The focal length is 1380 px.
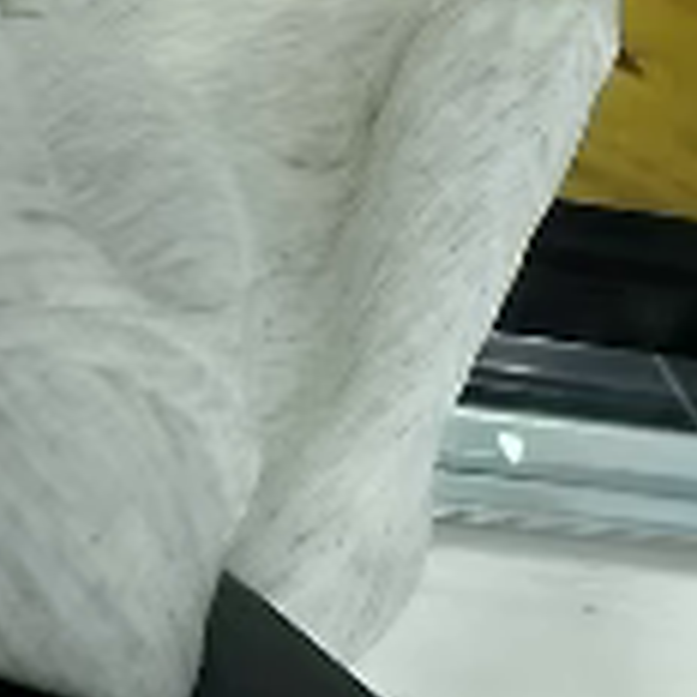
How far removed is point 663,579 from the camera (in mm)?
450

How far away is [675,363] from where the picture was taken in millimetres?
418

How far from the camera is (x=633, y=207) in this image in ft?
1.273

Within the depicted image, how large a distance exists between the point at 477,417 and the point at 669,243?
0.237 feet

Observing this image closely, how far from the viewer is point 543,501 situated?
433mm

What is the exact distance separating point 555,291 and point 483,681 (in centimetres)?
13.9

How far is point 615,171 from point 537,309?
1.74 inches

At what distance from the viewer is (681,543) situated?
1.463ft

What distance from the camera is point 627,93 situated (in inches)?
14.67

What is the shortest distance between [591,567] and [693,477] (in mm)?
42

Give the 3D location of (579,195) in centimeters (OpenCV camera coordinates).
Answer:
(6.1, -4.1, 38.4)

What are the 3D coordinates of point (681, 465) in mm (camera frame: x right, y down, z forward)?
(100, 36, 434)

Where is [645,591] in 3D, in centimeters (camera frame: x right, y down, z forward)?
(9.3, 7.8, 45.2)

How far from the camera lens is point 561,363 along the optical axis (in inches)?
16.21

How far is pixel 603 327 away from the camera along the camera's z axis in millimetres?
408

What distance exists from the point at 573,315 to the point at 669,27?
3.25 inches

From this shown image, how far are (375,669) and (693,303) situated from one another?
152mm

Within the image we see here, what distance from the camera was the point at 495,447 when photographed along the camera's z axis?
421 millimetres
